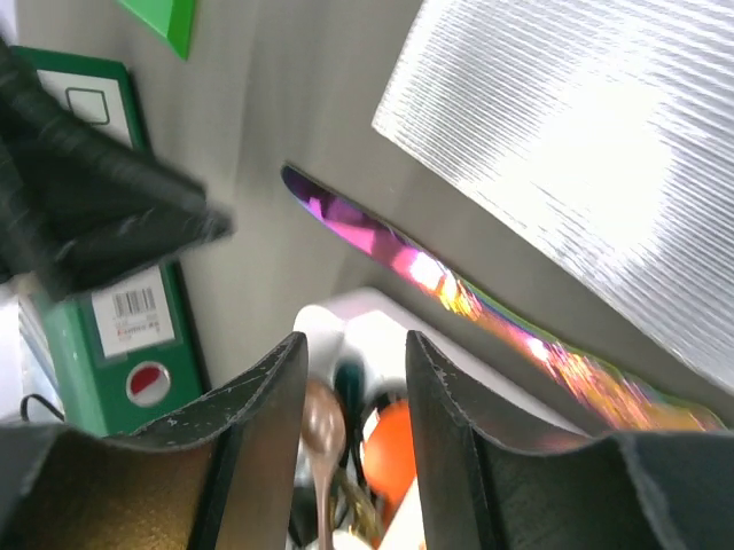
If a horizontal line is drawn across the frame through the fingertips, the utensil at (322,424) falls below it.
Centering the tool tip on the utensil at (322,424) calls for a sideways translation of 2 cm left.
